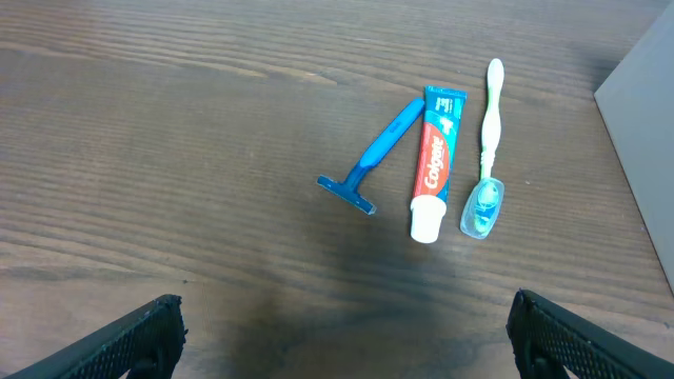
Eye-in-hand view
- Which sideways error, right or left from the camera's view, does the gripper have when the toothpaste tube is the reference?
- left
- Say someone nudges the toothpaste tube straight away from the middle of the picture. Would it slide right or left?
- right
